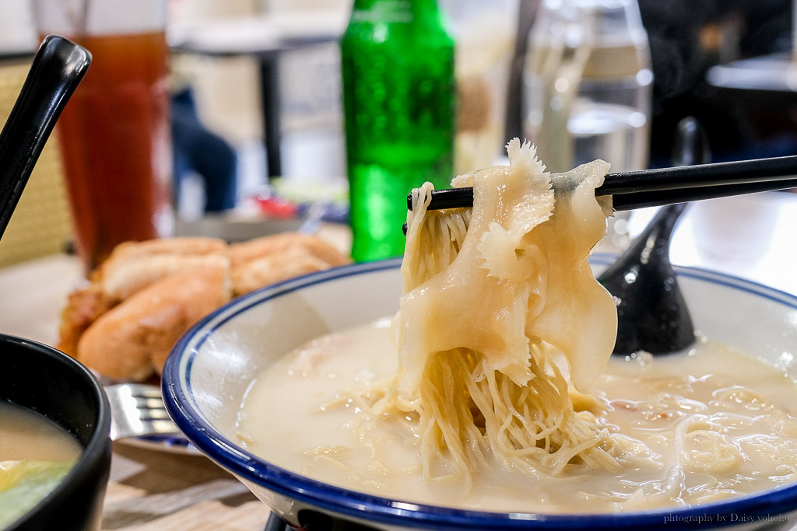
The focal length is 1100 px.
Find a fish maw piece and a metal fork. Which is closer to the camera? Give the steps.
Fish maw piece: pixel (473, 277), depth ≈ 38.8 cm
Metal fork: pixel (138, 410), depth ≈ 43.5 cm
Depths: 38.8 < 43.5
Closer: fish maw piece
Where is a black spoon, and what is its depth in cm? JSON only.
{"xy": [655, 272], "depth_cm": 48.7}
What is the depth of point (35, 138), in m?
0.367
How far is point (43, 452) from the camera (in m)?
0.351
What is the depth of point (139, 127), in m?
0.651
